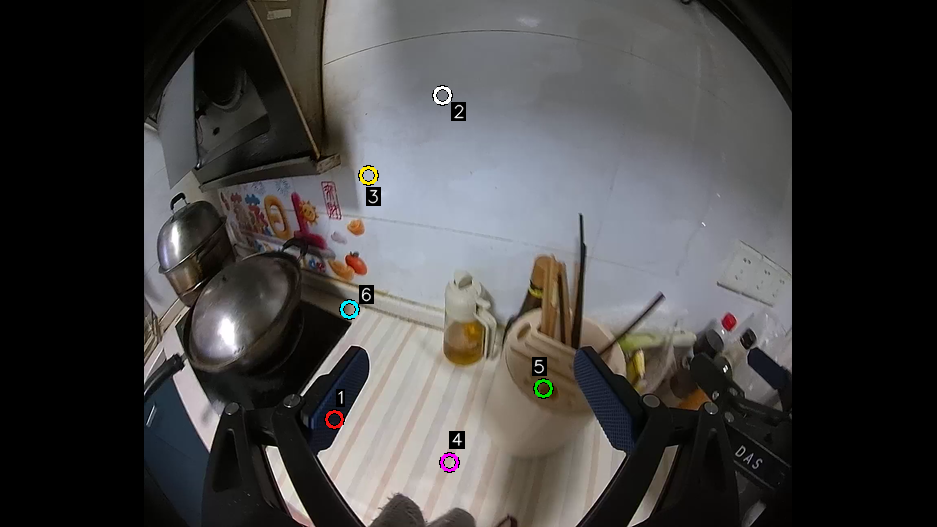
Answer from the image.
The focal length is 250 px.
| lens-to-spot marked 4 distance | 283 millimetres |
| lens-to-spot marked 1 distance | 71 millimetres |
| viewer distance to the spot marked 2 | 232 millimetres |
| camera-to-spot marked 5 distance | 200 millimetres |
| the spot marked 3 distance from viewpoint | 328 millimetres |
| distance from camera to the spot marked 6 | 505 millimetres |
